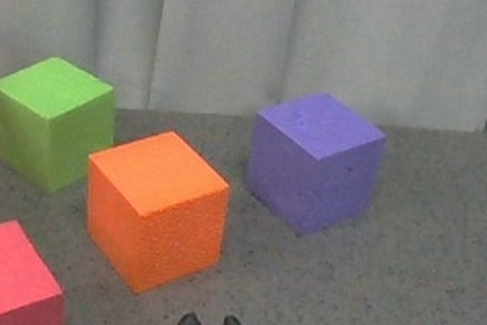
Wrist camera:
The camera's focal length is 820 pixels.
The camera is 33.1 centimetres above the work surface.
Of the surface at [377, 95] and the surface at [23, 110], the surface at [23, 110] is higher.
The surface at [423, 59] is 6.4 centimetres above the work surface.
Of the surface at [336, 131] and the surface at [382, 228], the surface at [336, 131] is higher.
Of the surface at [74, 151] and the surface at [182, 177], the surface at [74, 151] is lower.
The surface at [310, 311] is 0.0 centimetres above the work surface.
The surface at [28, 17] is 7.7 centimetres above the work surface.
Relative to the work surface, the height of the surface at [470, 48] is 7.1 centimetres.
